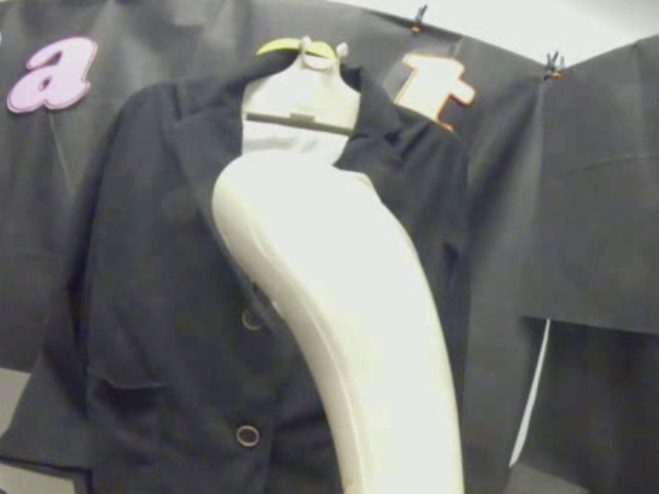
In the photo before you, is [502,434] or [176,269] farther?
[502,434]

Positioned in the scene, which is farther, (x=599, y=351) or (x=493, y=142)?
(x=493, y=142)

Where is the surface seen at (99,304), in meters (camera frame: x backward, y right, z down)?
(-0.397, -0.221, 0.050)

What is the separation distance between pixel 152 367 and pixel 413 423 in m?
0.345

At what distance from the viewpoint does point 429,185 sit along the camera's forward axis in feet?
1.619

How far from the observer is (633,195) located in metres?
0.687

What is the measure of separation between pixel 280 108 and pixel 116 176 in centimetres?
19.2

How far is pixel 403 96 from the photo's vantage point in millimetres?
961

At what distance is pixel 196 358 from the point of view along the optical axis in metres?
0.399

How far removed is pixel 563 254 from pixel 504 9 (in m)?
0.825

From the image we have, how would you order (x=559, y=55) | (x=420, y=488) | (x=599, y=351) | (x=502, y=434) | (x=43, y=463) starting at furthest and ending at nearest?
(x=559, y=55), (x=502, y=434), (x=599, y=351), (x=43, y=463), (x=420, y=488)

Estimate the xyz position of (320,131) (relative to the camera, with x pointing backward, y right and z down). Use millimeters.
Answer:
(-488, -14, -145)

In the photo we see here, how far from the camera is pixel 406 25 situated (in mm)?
989

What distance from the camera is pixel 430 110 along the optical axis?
0.969 m

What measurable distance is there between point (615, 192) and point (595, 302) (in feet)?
0.803

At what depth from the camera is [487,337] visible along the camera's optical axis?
0.953 metres

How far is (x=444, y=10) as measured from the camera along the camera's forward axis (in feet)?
3.331

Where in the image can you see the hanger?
(301,89)
